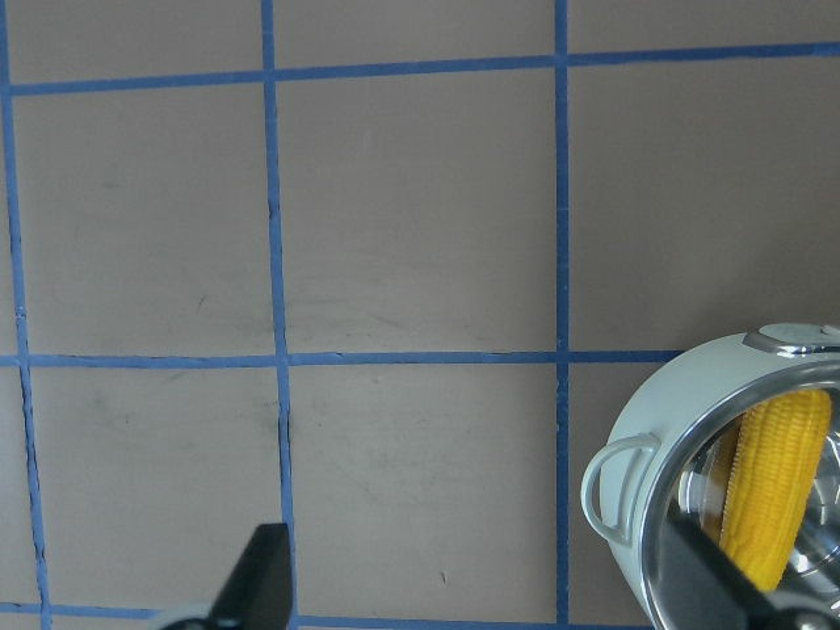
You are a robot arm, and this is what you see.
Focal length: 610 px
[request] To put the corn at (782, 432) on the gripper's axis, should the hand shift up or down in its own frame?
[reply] down
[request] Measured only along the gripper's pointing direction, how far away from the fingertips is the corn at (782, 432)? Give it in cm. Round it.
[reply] 24 centimetres
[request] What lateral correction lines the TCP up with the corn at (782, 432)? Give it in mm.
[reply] 228 millimetres to the right
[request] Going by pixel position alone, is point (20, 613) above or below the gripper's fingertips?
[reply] below
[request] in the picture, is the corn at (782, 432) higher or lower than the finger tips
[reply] higher
